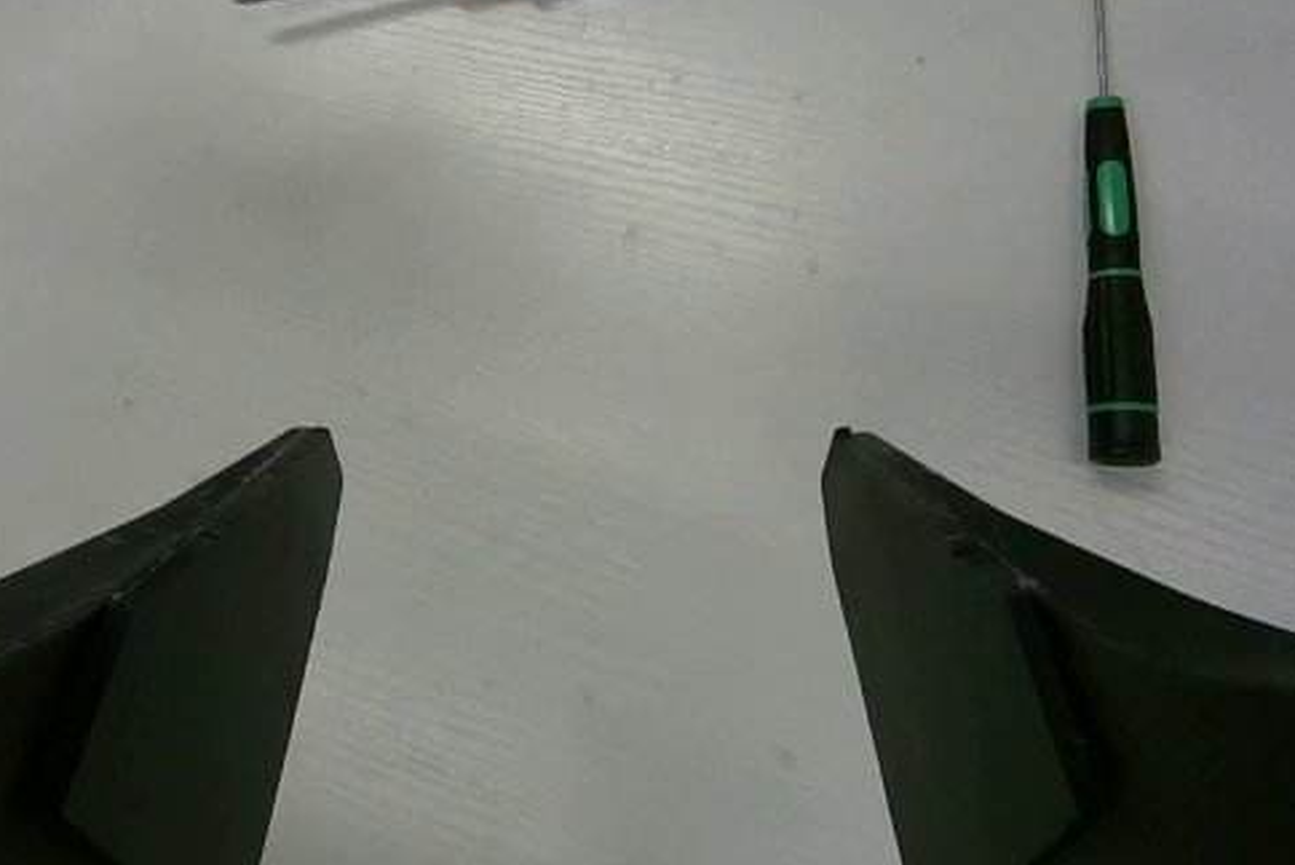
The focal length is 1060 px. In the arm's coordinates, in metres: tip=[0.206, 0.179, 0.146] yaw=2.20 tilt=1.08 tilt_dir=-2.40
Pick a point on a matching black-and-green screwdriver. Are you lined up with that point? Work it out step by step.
Matching black-and-green screwdriver: at (1114, 285)
Going straight down, the gripper lands at: (701, 493)
Error right in the picture ≈ 0.108 m
Error up in the picture ≈ 0.049 m
Picture right, in the arm's axes = (cos(yaw), sin(yaw)) = (cos(2.20), sin(2.20)) = (-0.589, 0.808)
Picture up, in the arm's axes = (-sin(yaw), cos(yaw)) = (-0.808, -0.589)
Move = error right · picture right + error up · picture up = 0.108 · (-0.589, 0.808) + 0.049 · (-0.808, -0.589) = (-0.103, 0.058) m
New position = tip + move = (0.206, 0.179) + (-0.103, 0.058) = (0.103, 0.237) m
Length of the move = √((-0.103)² + 0.058²) = 0.118 m
Lined up (within 0.02 m)? 0.118 ≥ 0.02, so no
